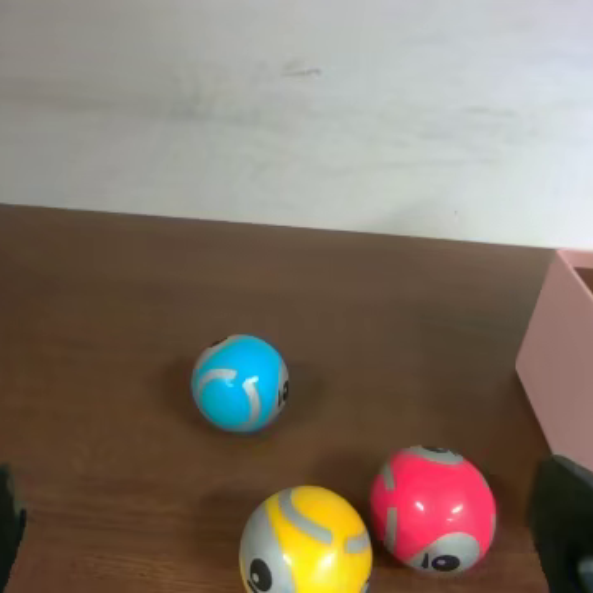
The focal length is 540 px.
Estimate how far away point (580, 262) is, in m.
0.362
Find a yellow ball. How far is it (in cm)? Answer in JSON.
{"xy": [305, 554], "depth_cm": 21.8}
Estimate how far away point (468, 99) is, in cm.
55.4
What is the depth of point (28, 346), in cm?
41.4
